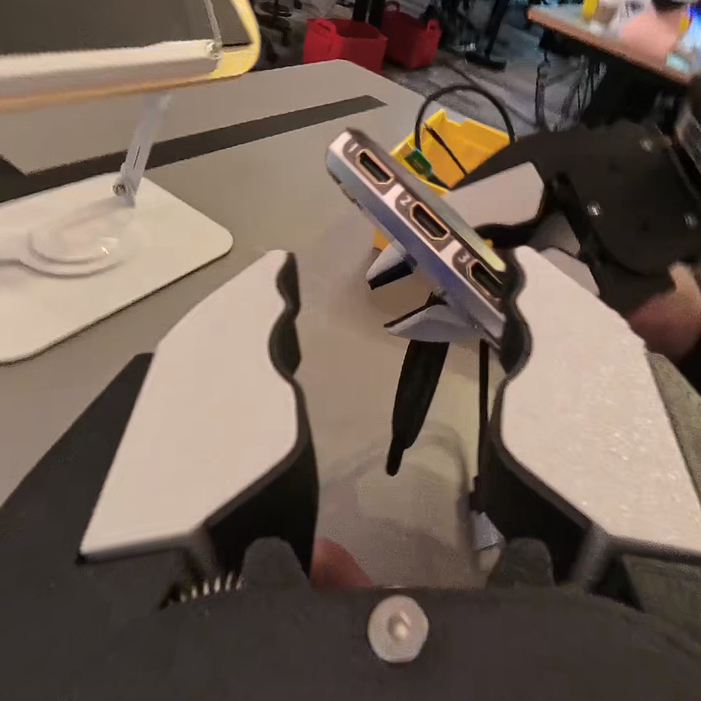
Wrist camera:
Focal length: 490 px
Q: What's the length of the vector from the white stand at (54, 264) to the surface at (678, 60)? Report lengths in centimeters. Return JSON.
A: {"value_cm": 200.0}
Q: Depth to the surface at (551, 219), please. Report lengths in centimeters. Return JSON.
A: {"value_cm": 22.3}
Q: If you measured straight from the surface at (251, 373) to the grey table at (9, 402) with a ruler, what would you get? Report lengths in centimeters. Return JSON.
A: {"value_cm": 32.2}
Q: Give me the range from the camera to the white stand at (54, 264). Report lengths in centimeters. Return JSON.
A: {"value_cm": 41.5}
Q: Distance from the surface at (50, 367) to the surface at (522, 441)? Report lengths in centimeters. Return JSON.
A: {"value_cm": 37.0}
